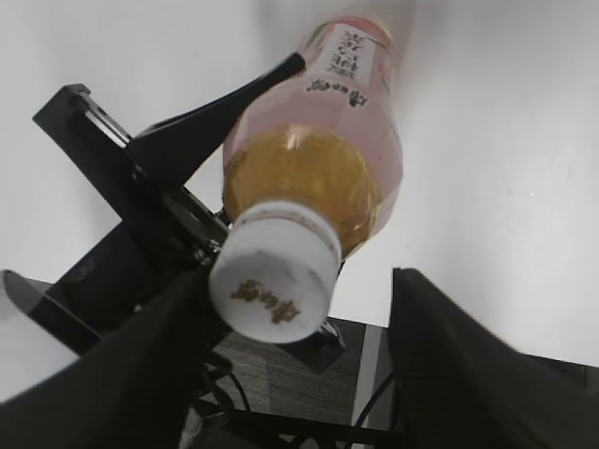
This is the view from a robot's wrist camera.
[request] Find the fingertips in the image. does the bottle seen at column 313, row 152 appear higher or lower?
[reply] Higher.
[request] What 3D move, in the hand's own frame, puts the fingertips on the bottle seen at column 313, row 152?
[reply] Right 0.005 metres, up 0.037 metres, forward 0.015 metres.
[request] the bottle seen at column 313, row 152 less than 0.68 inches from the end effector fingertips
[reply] no
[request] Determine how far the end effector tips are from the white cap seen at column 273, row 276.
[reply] Roughly 0.026 metres.
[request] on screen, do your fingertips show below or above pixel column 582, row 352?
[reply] Above.
